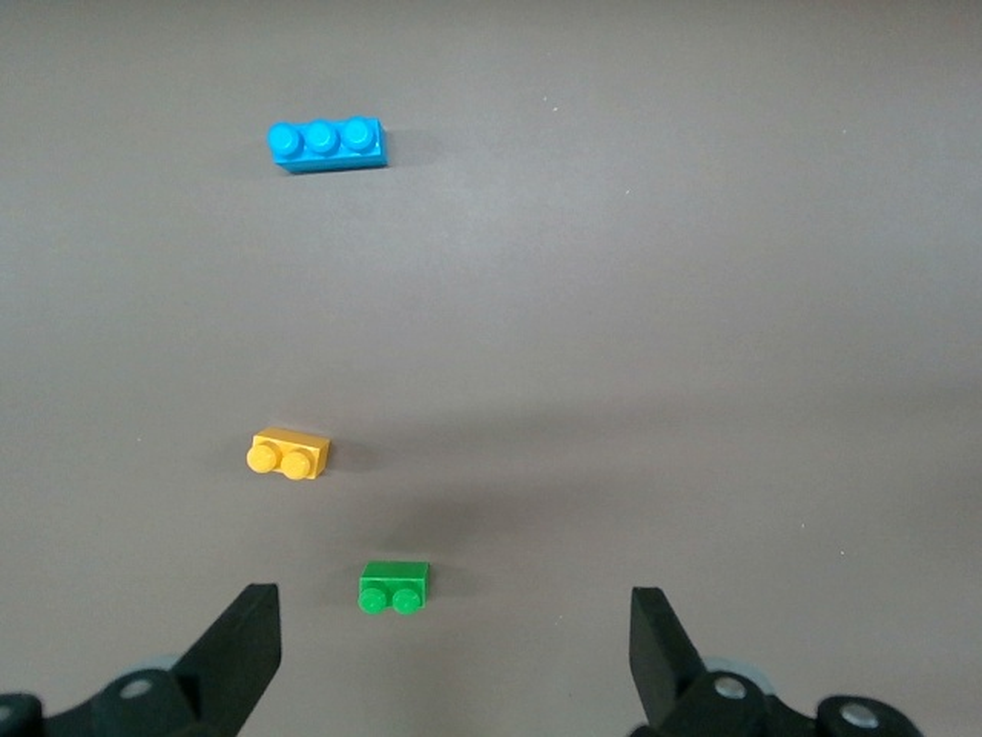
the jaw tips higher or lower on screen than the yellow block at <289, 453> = Lower.
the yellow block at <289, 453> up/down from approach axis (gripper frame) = 42mm down.
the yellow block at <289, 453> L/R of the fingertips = Left.
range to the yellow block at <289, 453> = 542mm.
